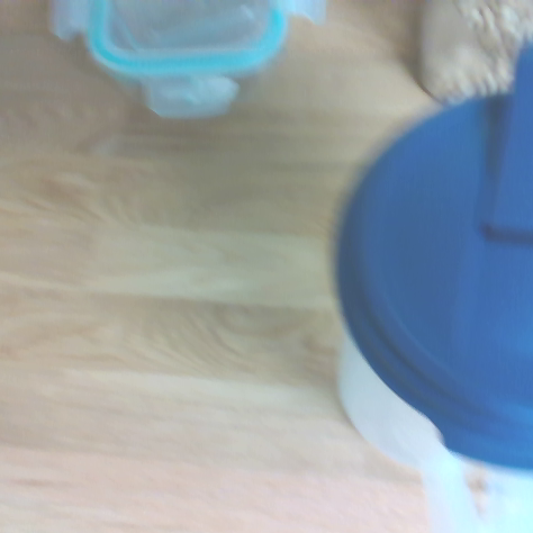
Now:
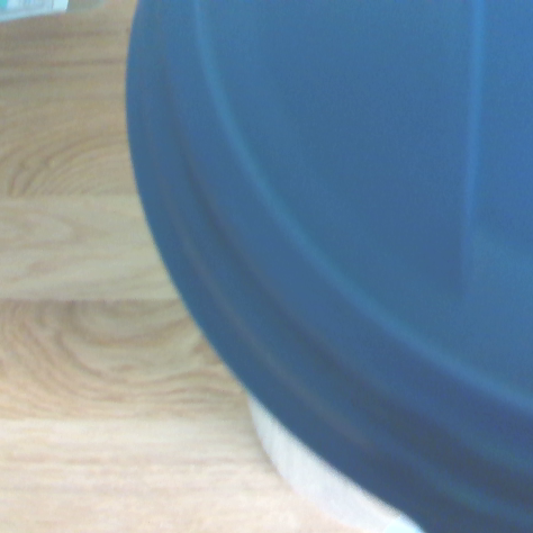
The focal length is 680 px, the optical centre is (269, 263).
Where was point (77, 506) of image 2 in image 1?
[219, 437]
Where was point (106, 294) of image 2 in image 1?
[243, 300]
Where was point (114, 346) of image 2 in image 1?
[247, 336]
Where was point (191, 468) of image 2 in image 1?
[294, 420]
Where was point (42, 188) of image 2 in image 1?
[203, 224]
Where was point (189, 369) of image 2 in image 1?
[296, 355]
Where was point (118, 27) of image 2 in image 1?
[259, 112]
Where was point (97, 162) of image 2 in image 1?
[240, 208]
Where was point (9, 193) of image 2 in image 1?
[182, 227]
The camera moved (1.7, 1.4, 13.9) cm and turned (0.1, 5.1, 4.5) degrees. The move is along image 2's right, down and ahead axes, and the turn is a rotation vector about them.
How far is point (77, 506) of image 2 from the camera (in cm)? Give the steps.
Match in image 1: (219, 437)
Lens distortion: small
Corrected for the turn = (219, 437) rotated by (-0.1, -5.1, -4.5) degrees = (172, 446)
Disparity in x = 172 - 77 = 95 px
Pixels from centre = 172 - 269 = -97 px
Depth = (focal length · move right - pixels from centre · move ahead) / disparity = (680 · 1.7 - (-97) · 13.9) / 95 = (1156 - (-1348.3)) / 95 = 2504.3 / 95 = 26.4 cm
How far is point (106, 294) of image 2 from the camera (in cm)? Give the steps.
Match in image 1: (243, 300)
Lens distortion: small
Corrected for the turn = (243, 300) rotated by (-0.1, -5.1, -4.5) degrees = (185, 306)
Disparity in x = 185 - 106 = 79 px
Pixels from centre = 185 - 269 = -84 px
Depth = (focal length · move right - pixels from centre · move ahead) / disparity = (680 · 1.7 - (-84) · 13.9) / 79 = (1156 - (-1167.6)) / 79 = 2323.6 / 79 = 29.4 cm
